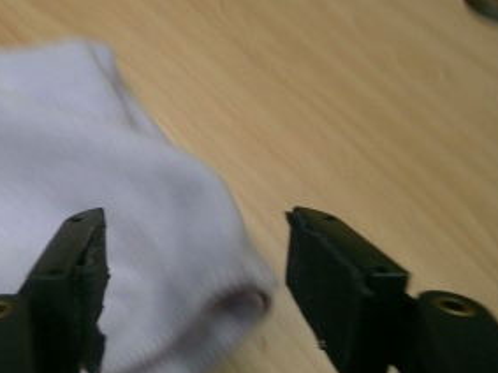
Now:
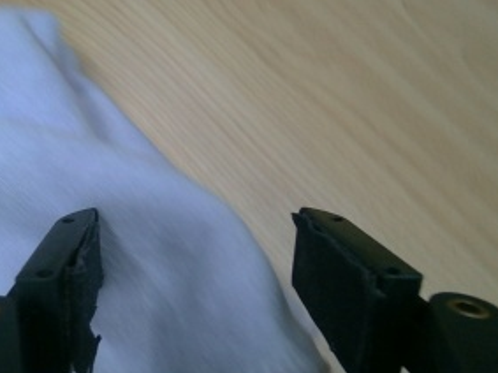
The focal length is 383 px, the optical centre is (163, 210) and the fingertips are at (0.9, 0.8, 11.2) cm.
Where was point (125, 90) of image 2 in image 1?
[150, 79]
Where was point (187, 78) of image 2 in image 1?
[195, 70]
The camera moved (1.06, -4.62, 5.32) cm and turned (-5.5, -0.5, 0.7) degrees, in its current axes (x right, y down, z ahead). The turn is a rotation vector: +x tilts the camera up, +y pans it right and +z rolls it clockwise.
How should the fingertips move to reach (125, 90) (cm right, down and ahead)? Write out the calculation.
Same point in image 1: (150, 79)
Lens distortion: small
With the camera's turn undone = (150, 79) rotated by (5.5, 0.5, -0.7) degrees = (151, 37)
Shift in y = 37 - 90 = -53 px
Pixels from centre = 37 - 210 = -173 px
Depth = (focal length · move down - pixels from centre · move ahead) / shift = (383 · (-4.62) - (-173) · 5.32) / (-53) = (-1769.46 - (-920.36)) / (-53) = -849.1 / (-53) = 16.0 cm
Right of the camera = (x - centre x) · depth / focal length = (125 - 163) · 16.0 / 383 = -1.6 cm
Down from the camera = (y - centre y) · depth / focal length = (90 - 210) · 16.0 / 383 = -5.0 cm
From the fingertips = (right, down, depth) - fingertips = (-1.6, -5.0, 16.0) - (0.9, 0.8, 11.2) = (-2.5, -5.8, 4.8) cm
Between the fingers? no
